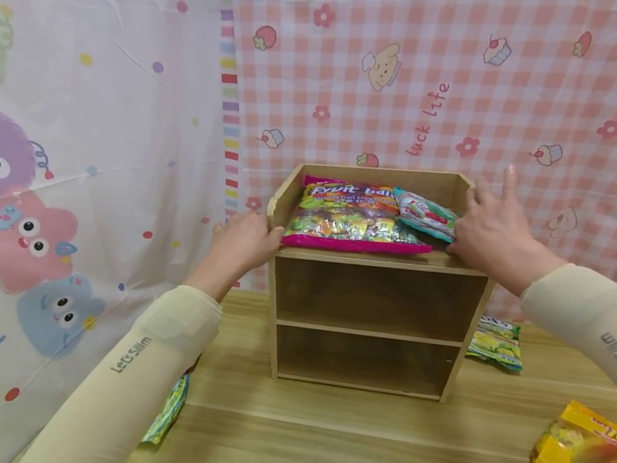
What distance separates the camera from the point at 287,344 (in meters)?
0.669

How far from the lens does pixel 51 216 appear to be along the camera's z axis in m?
0.531

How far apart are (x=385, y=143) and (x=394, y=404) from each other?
53.3 cm

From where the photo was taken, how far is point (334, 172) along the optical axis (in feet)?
2.173

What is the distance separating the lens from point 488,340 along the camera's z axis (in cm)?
68.5

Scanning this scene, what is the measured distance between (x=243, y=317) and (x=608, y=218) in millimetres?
779

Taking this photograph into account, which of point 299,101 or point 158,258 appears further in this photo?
point 158,258

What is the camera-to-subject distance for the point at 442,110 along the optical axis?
574 millimetres

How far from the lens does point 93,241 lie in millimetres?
617

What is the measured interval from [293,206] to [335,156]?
16.9cm

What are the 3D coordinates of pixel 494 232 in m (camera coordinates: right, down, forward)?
(0.211, 0.002, 0.365)

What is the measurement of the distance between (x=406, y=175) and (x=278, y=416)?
0.541 metres

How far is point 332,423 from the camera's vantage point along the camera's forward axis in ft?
1.765

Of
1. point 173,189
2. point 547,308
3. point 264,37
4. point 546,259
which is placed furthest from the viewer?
point 173,189

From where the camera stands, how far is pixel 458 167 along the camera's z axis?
2.043 feet

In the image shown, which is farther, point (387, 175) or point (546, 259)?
point (387, 175)

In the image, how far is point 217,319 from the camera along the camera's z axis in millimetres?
335

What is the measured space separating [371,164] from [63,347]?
67.6cm

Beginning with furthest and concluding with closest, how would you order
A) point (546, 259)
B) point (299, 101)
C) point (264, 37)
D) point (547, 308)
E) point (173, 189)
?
point (173, 189) > point (299, 101) > point (264, 37) > point (546, 259) > point (547, 308)

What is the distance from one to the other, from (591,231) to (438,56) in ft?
1.579

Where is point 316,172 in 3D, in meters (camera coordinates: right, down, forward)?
(0.016, -0.135, 0.662)

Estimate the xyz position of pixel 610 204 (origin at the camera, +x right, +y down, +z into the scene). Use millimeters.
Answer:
(560, -56, 596)

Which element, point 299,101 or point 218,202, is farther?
point 218,202
